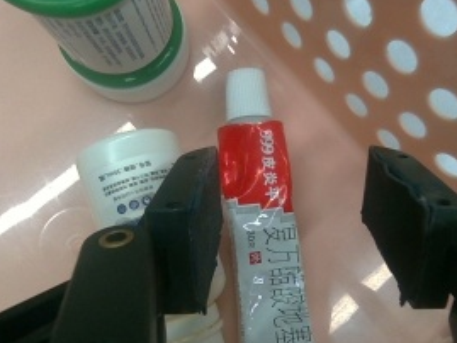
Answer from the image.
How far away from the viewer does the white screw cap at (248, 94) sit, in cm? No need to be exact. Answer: Looks like 12 centimeters.
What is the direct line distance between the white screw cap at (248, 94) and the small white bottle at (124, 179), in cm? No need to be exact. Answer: My estimate is 5 centimeters.
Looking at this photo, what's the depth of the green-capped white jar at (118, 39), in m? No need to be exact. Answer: It's 0.09 meters away.
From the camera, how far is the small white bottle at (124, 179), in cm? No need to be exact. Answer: Its depth is about 10 centimeters.
